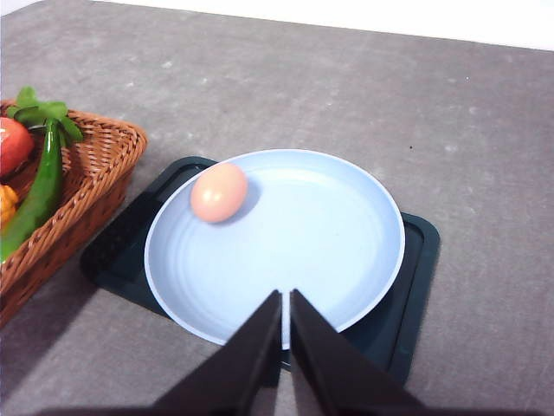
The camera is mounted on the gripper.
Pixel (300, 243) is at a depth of 322 mm.
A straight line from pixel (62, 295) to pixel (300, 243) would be 191 mm long.
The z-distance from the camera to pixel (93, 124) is 366 mm.
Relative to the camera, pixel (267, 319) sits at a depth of 101 mm.
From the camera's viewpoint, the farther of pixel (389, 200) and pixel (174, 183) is pixel (174, 183).
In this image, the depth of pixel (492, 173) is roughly 382 mm.
